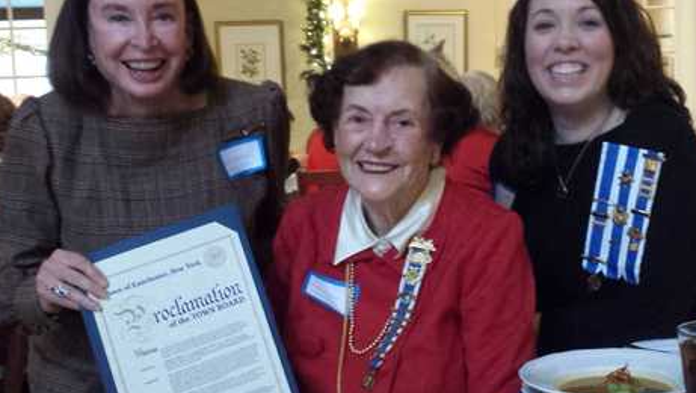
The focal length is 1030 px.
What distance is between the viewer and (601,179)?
1.94 m

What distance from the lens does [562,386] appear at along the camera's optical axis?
1.45m

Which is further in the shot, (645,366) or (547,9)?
(547,9)

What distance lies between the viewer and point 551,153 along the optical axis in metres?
2.04

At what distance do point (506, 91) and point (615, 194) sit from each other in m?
0.37

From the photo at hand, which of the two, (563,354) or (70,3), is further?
(70,3)

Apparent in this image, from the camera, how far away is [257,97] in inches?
76.5

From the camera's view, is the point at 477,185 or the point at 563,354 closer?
the point at 563,354

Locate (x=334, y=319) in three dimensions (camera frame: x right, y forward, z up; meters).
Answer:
(-0.02, 1.73, -0.21)

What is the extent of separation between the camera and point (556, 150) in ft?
6.73

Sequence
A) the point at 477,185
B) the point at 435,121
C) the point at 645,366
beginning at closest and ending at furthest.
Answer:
the point at 645,366 < the point at 435,121 < the point at 477,185

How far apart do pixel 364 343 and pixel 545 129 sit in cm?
68

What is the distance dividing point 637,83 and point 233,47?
724 cm

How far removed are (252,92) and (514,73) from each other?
0.57 metres

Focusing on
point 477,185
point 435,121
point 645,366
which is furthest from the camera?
point 477,185

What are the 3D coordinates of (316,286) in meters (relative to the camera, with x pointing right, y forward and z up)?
(-0.05, 1.75, -0.15)

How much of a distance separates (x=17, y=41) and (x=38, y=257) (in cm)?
775

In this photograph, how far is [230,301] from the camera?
5.36 feet

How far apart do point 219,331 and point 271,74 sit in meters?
7.50

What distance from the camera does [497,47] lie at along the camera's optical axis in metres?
9.22

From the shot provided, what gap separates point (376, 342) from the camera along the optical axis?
5.50 ft

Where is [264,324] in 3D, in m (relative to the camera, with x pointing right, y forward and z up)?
(-0.13, 1.64, -0.20)

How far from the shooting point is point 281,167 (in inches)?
77.9
